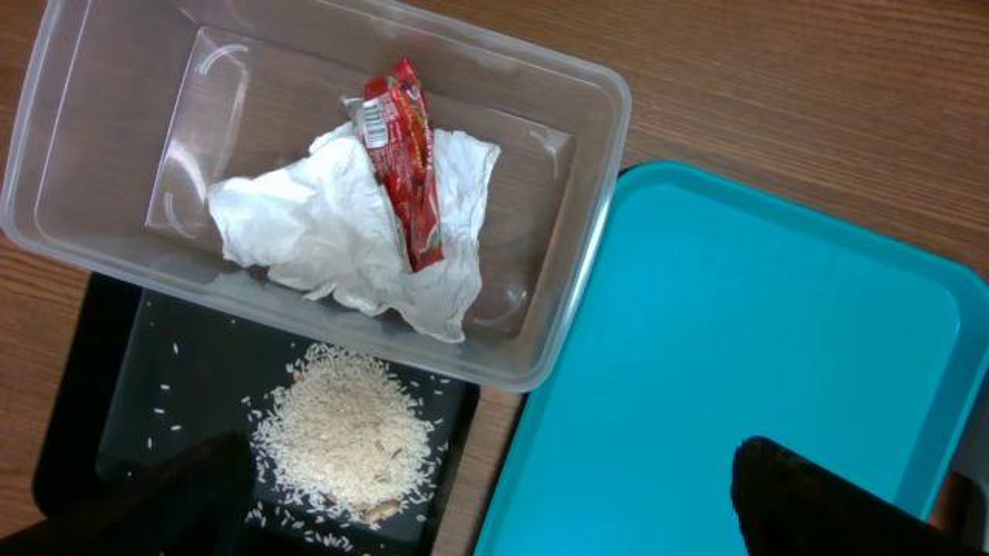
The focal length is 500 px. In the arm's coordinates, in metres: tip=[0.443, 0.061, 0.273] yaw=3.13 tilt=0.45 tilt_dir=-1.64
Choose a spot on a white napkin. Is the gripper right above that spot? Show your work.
White napkin: at (326, 232)
Where the gripper would land: (485, 321)
Error right in the image ≈ -0.112 m
Error up in the image ≈ 0.064 m
Image right, in the arm's axes = (cos(yaw), sin(yaw)) = (cos(3.13), sin(3.13)) = (-1.000, 0.012)
Image up, in the arm's axes = (-sin(yaw), cos(yaw)) = (-0.012, -1.000)
Move = error right * image right + error up * image up = -0.112 * (-1.000, 0.012) + 0.064 * (-0.012, -1.000) = (0.111, -0.065) m
Goal = tip + move = (0.443, 0.061) + (0.111, -0.065) = (0.554, -0.004) m
Distance to move = sqrt(0.111^2 + (-0.065)^2) = 0.129 m
Lined up (within 0.02 m)? 0.129 >= 0.02, so no
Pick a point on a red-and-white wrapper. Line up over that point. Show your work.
Red-and-white wrapper: at (405, 155)
Where the gripper would land: (485, 321)
Error right in the image ≈ -0.056 m
Error up in the image ≈ 0.116 m
Image right, in the arm's axes = (cos(yaw), sin(yaw)) = (cos(3.13), sin(3.13)) = (-1.000, 0.012)
Image up, in the arm's axes = (-sin(yaw), cos(yaw)) = (-0.012, -1.000)
Move = error right * image right + error up * image up = -0.056 * (-1.000, 0.012) + 0.116 * (-0.012, -1.000) = (0.055, -0.117) m
Goal = tip + move = (0.443, 0.061) + (0.055, -0.117) = (0.498, -0.056) m
Distance to move = sqrt(0.055^2 + (-0.117)^2) = 0.129 m
Already lined up (within 0.02 m)? 0.129 >= 0.02, so no
